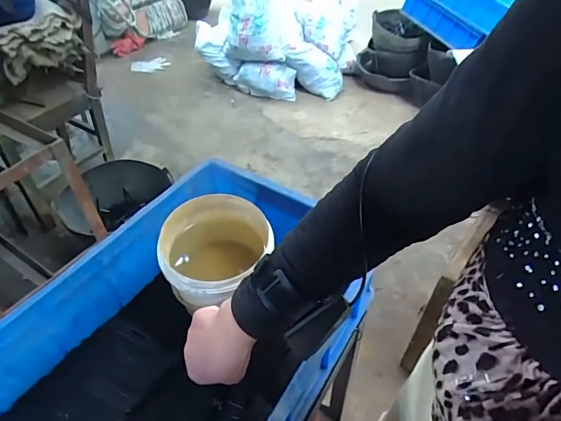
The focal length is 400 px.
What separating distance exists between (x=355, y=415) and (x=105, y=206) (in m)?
1.175

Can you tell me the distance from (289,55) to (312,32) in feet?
1.168

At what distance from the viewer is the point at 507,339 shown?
0.623ft

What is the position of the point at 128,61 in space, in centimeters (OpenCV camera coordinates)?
(-99.2, -97.3, 255.9)

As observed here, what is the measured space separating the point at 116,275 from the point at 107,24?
96.95 inches

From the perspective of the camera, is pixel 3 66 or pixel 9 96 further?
pixel 9 96

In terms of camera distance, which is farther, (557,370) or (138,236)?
(138,236)

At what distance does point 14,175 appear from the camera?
86.3 centimetres

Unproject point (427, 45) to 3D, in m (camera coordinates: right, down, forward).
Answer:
(0.909, -1.021, 2.405)

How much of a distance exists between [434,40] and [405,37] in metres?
0.177

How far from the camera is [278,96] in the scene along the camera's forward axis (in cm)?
244.8

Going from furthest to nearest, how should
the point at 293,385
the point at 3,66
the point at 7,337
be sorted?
the point at 3,66
the point at 7,337
the point at 293,385

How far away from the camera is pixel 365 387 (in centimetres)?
121.4

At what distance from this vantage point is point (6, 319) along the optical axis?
48.1 cm

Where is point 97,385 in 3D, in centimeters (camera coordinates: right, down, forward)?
(-24.9, 23.7, 55.3)

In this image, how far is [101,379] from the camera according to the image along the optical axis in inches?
21.99

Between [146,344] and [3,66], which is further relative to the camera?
[3,66]

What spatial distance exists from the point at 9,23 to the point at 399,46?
6.815 feet

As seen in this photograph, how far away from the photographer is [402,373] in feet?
4.100

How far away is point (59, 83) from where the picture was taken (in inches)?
59.47

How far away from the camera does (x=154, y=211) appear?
24.32 inches

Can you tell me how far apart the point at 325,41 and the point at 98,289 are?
2.398m

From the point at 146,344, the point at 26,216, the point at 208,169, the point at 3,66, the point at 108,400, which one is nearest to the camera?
the point at 108,400
